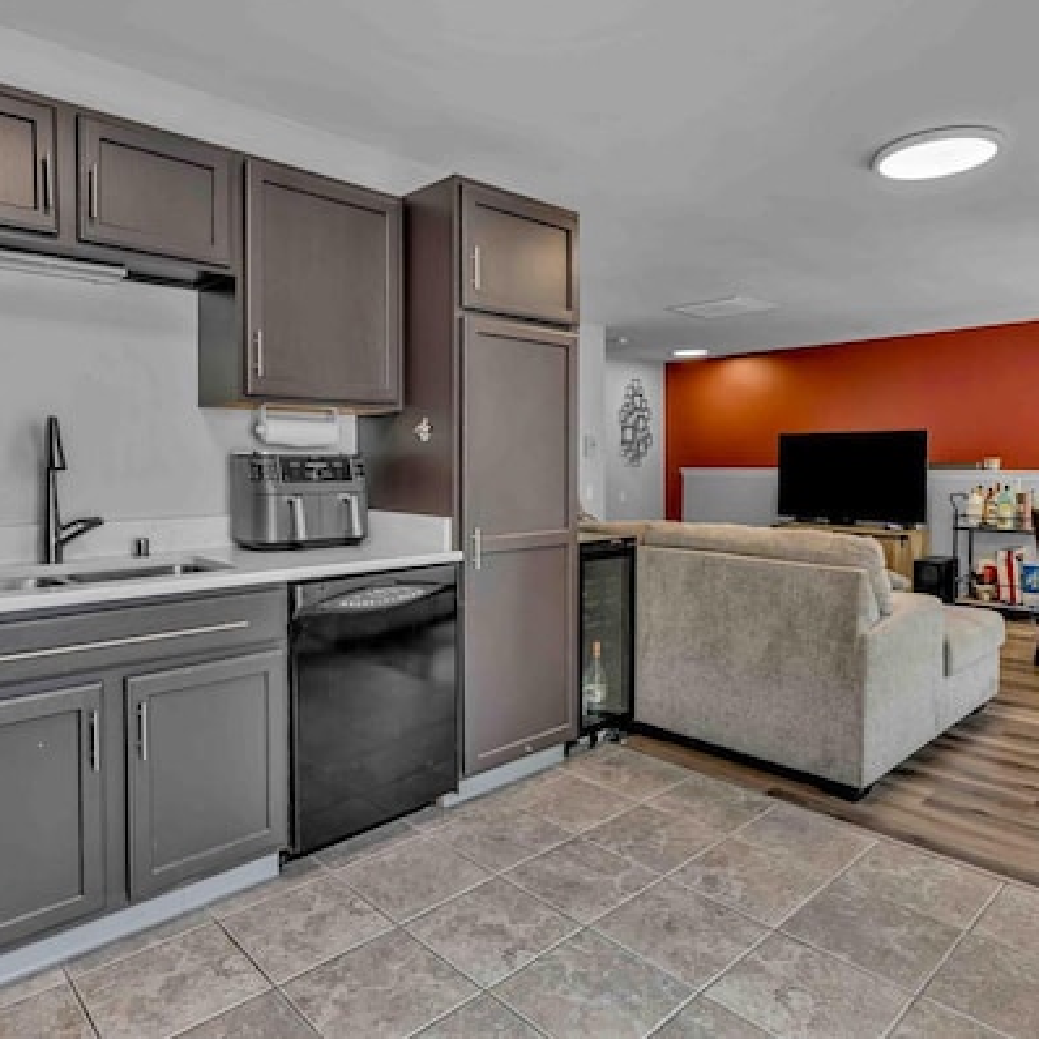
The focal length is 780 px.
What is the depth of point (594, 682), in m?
3.39
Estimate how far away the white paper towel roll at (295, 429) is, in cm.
289.5
